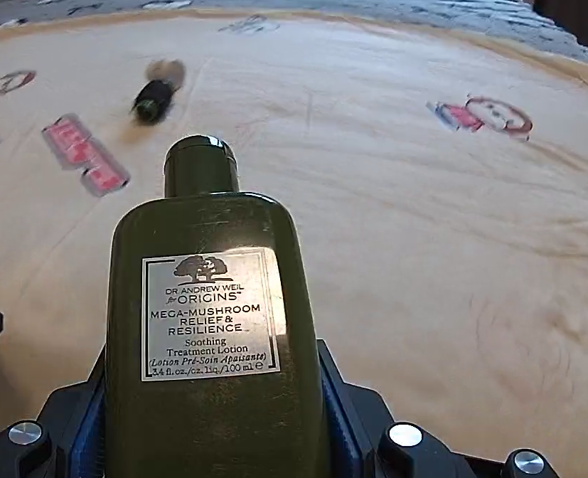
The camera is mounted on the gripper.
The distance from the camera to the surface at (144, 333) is 3 in.
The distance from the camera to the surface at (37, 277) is 9 in.
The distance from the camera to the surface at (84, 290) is 8 in.
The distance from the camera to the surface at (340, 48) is 21 in.
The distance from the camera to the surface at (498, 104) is 17 in.
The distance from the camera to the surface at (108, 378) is 3 in.
